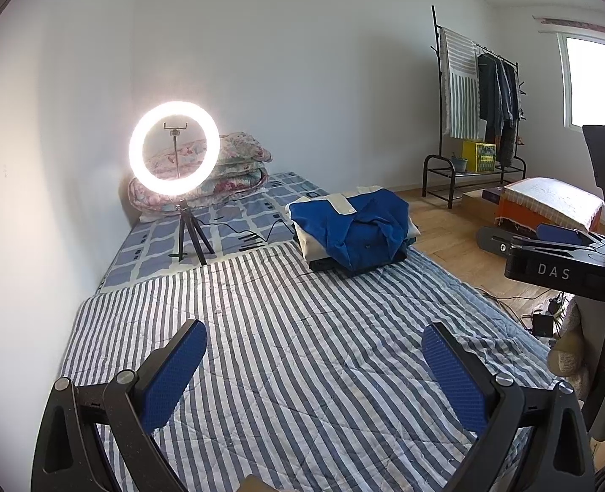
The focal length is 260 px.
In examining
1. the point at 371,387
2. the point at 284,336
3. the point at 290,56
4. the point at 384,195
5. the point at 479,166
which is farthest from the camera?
the point at 479,166

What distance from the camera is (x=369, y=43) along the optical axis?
5.147 feet

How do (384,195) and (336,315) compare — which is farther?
(384,195)

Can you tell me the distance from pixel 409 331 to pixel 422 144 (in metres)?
2.190

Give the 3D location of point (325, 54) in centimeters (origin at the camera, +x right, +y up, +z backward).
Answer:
(15.4, 140.3, -153.2)

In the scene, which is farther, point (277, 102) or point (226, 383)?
point (277, 102)

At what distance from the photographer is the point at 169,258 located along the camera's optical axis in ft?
2.690

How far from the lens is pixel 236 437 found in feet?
0.957

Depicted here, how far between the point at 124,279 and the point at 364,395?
2.619 ft

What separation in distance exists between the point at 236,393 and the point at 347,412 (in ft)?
0.585

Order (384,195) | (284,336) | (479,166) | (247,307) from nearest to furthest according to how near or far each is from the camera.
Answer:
(284,336) < (247,307) < (384,195) < (479,166)

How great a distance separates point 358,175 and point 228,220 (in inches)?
51.86

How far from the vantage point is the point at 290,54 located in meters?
1.465

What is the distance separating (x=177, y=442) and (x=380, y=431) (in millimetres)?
304

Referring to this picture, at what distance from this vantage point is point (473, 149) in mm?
1828

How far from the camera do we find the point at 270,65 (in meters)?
1.459

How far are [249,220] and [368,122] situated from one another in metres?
1.411

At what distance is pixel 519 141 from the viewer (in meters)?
2.068

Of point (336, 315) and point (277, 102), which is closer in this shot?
point (336, 315)

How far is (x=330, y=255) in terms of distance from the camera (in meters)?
0.593

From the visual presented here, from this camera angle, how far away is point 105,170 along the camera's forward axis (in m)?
0.895

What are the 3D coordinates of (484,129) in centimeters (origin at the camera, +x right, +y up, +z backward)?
(179.7, 117.6, -194.7)

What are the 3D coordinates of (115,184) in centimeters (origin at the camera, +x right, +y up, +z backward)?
(-90.3, 29.8, -99.9)
